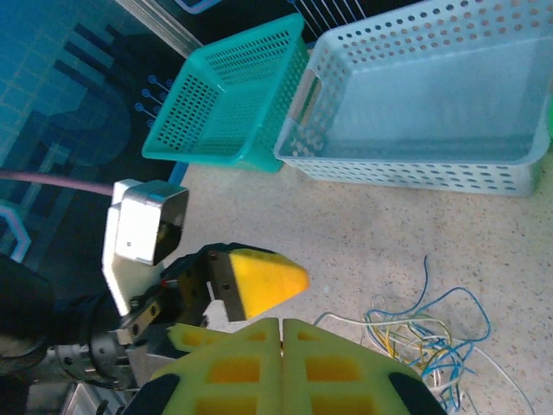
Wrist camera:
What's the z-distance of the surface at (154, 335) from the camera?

~16.1 centimetres

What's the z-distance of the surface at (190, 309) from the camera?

~23.0 centimetres

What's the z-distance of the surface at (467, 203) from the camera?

~35.3 centimetres

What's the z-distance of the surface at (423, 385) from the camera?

~6.0 centimetres

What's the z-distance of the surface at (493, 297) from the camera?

~30.6 centimetres

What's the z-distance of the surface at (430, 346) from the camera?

~32.4 centimetres

